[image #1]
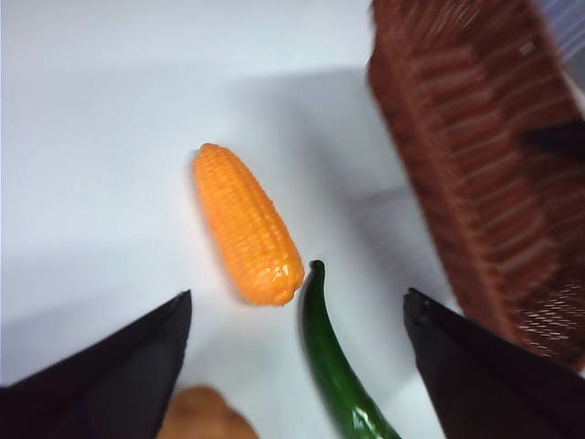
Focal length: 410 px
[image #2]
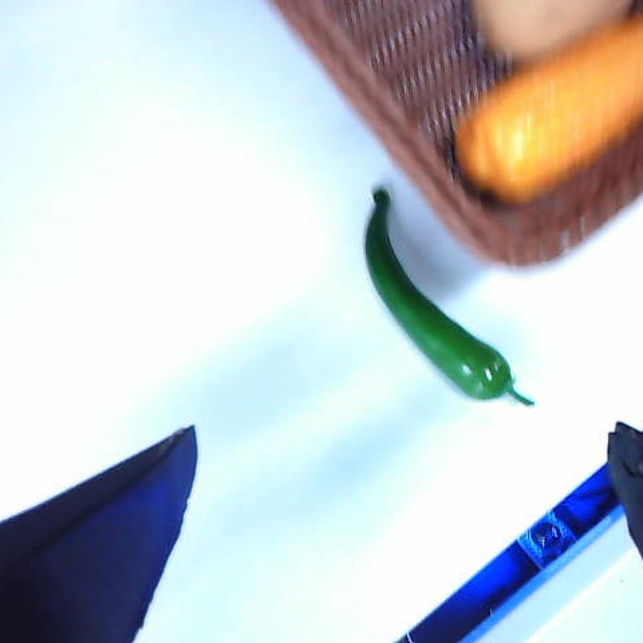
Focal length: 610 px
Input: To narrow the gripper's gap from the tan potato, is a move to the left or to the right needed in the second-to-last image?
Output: left
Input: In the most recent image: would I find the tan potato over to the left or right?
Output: right
